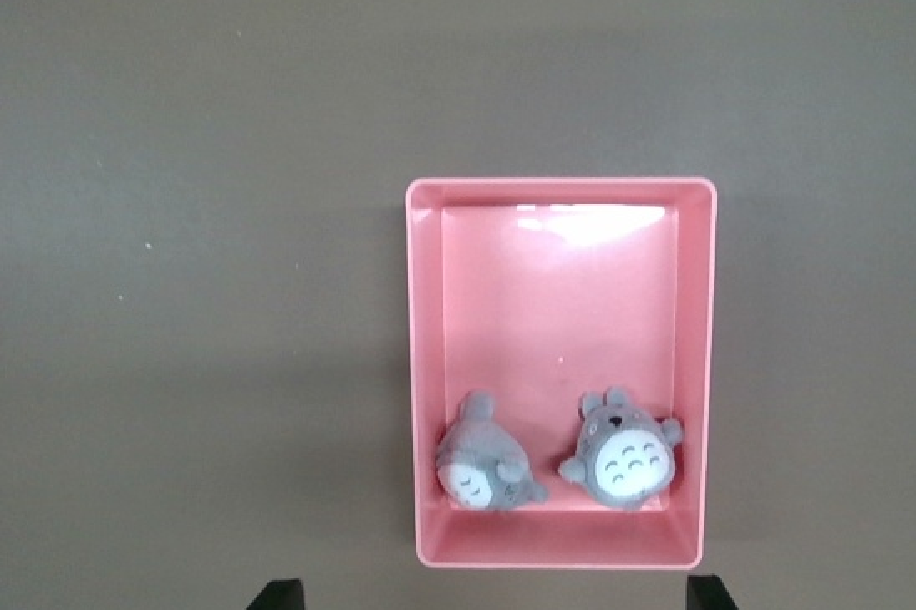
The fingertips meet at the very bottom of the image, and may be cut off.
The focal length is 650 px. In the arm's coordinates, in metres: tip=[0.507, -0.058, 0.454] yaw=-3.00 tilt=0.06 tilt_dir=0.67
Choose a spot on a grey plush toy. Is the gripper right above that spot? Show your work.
Grey plush toy: pixel (625, 463)
Spot straight below the gripper: (545, 347)
Offset right in the image ≈ 0.070 m
Offset up in the image ≈ -0.093 m
Image right, in the arm's axes = (cos(yaw), sin(yaw)) = (cos(-3.00), sin(-3.00)) = (-0.990, -0.141)
Image up, in the arm's axes = (-sin(yaw), cos(yaw)) = (0.141, -0.990)
Move = offset right · image right + offset up · image up = 0.070 · (-0.990, -0.141) + (-0.093) · (0.141, -0.990) = (-0.082, 0.082) m
New position = tip + move = (0.507, -0.058) + (-0.082, 0.082) = (0.425, 0.024) m
Distance to move = √((-0.082)² + 0.082²) = 0.116 m
Lined up (within 0.02 m)? 0.116 ≥ 0.02, so no
